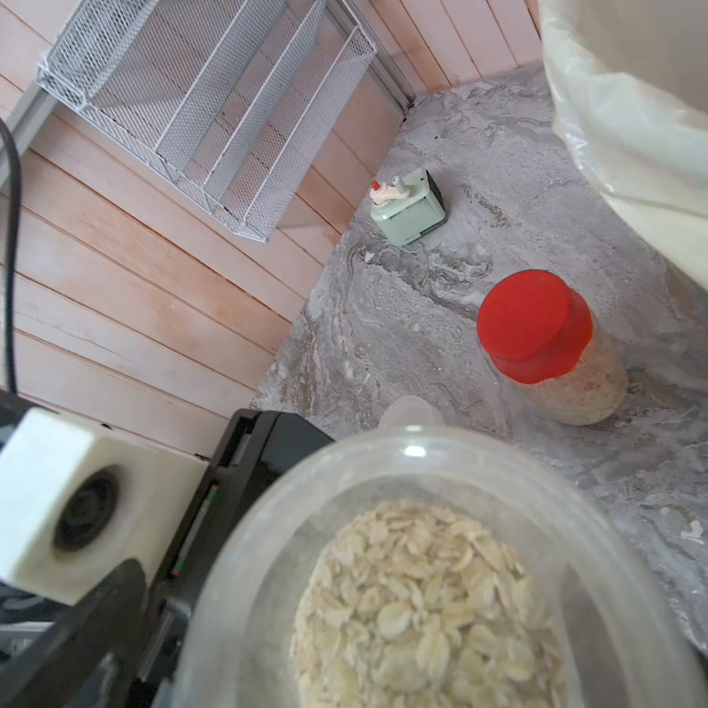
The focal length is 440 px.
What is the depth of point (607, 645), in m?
0.063
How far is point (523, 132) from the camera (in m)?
0.560
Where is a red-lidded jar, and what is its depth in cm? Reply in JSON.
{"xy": [545, 345], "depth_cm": 27.3}
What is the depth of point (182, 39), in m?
0.601
